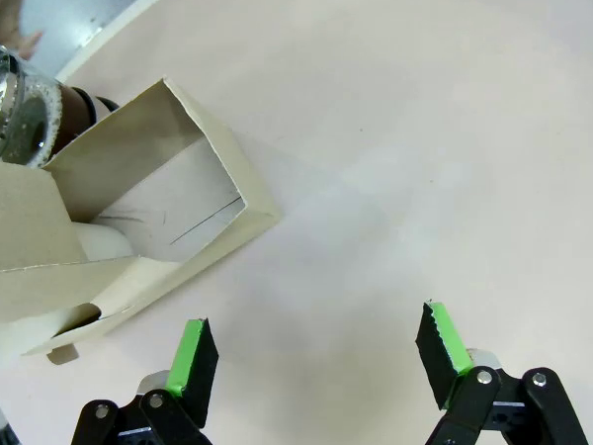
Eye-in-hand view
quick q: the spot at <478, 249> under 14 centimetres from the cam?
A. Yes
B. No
B.
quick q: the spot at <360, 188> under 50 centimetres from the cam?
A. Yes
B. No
A.
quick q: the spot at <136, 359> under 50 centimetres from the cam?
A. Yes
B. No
A.
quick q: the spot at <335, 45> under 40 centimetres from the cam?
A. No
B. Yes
B.
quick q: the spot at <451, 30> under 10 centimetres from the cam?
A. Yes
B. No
B.
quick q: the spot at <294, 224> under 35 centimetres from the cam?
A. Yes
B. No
A.
